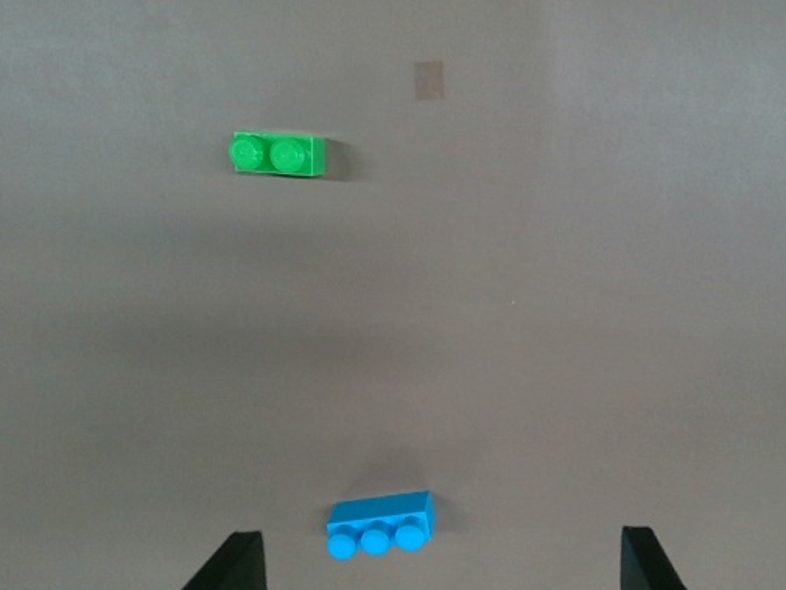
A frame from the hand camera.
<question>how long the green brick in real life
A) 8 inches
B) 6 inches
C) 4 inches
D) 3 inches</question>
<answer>D</answer>
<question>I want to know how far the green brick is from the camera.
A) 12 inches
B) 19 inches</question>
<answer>B</answer>
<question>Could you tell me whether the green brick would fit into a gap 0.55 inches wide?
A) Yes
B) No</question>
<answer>B</answer>
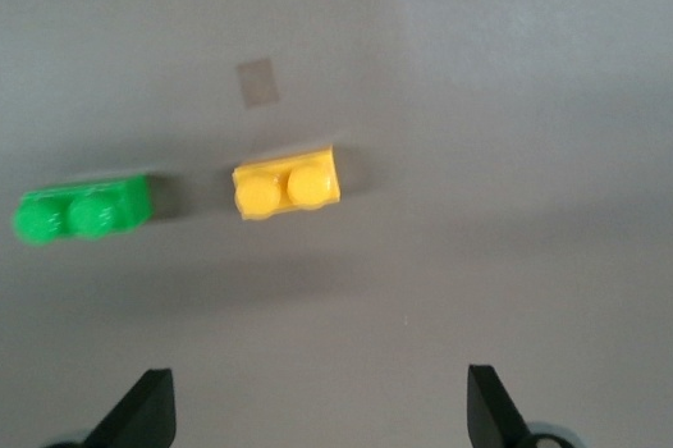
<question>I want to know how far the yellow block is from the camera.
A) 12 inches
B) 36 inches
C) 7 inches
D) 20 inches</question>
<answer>A</answer>
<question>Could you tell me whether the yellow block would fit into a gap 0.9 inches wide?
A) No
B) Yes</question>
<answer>A</answer>
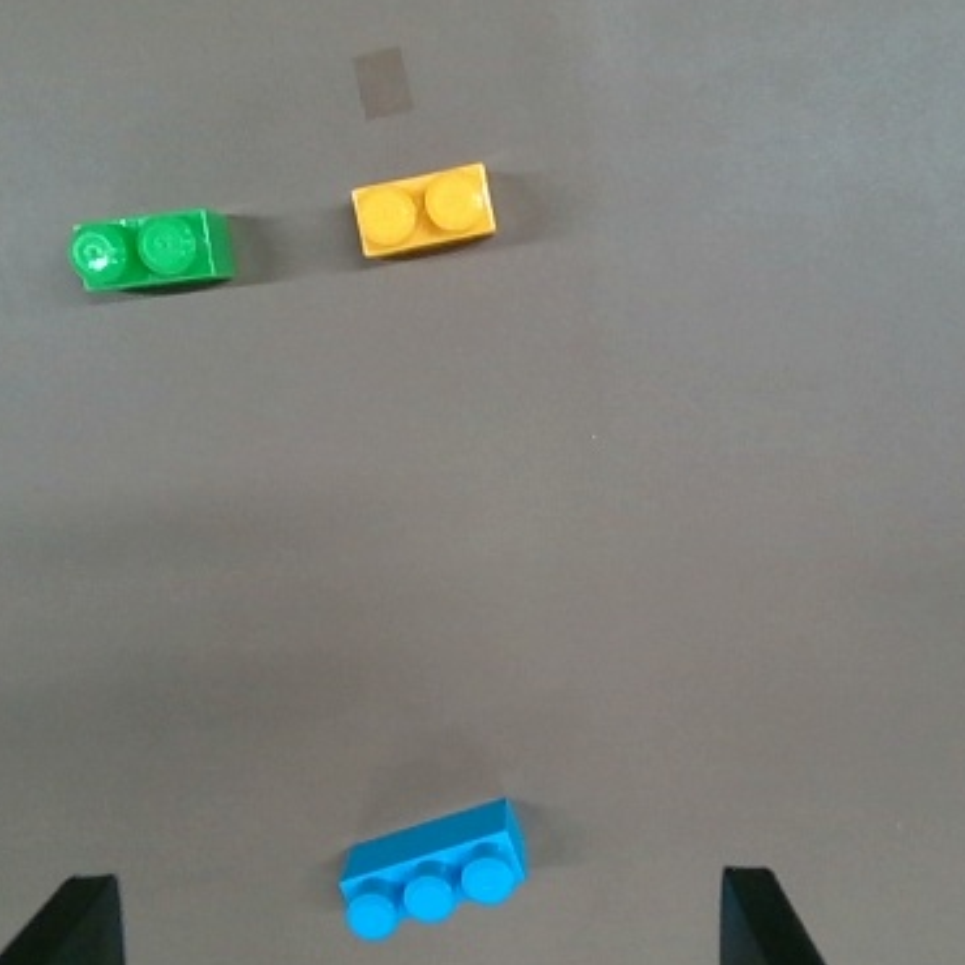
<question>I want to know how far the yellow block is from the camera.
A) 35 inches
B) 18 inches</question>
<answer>B</answer>
